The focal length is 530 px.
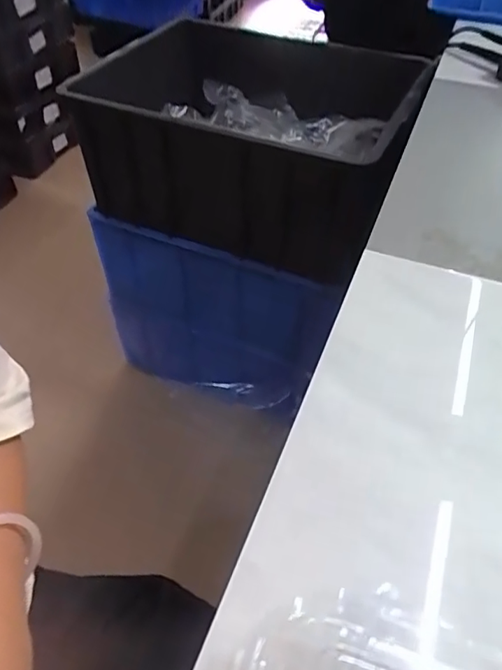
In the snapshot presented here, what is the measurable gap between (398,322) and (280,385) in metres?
0.732

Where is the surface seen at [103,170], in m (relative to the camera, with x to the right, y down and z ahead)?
(-0.254, -0.283, 0.920)

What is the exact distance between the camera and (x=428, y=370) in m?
0.369

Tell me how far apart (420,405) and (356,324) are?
0.247 feet

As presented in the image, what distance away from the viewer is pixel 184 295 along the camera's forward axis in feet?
3.572

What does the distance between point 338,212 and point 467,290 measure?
15.36 inches

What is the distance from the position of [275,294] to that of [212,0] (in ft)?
6.731

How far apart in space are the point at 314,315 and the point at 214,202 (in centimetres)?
25.7

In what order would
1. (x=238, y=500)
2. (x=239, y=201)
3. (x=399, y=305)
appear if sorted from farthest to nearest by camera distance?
(x=238, y=500) → (x=239, y=201) → (x=399, y=305)

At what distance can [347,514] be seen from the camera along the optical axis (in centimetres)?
29.3

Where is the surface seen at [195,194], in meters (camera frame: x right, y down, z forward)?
(-0.092, -0.232, 0.886)

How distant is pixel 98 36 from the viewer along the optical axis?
2203mm

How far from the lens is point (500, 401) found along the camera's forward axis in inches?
13.73

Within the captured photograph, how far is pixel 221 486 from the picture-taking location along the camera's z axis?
59.01 inches

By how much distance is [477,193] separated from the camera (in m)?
0.875

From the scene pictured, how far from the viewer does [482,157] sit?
2.572 feet

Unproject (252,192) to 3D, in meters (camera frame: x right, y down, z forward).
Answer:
(0.003, -0.223, 0.838)

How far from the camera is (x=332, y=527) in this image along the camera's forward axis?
28.8 cm

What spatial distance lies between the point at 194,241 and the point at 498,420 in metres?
0.699

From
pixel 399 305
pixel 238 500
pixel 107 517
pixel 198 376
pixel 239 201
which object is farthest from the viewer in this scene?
pixel 107 517

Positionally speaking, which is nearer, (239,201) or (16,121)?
(239,201)

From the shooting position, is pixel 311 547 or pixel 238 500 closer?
pixel 311 547

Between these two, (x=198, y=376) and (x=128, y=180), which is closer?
(x=128, y=180)
